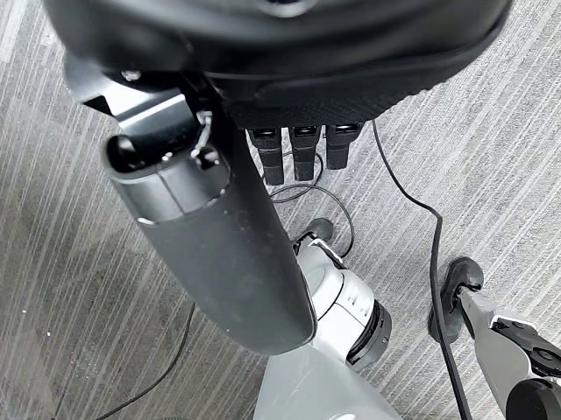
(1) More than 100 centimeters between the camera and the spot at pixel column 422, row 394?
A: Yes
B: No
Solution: B
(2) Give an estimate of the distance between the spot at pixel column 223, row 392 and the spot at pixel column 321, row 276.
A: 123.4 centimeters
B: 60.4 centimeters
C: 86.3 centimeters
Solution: B
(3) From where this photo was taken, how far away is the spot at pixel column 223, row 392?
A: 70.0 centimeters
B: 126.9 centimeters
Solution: A
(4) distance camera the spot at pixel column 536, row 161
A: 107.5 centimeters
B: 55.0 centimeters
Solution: B
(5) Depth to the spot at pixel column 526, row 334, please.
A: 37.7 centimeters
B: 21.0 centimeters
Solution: A
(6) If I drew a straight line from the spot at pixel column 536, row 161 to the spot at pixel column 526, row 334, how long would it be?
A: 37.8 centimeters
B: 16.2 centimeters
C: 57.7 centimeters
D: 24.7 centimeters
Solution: A
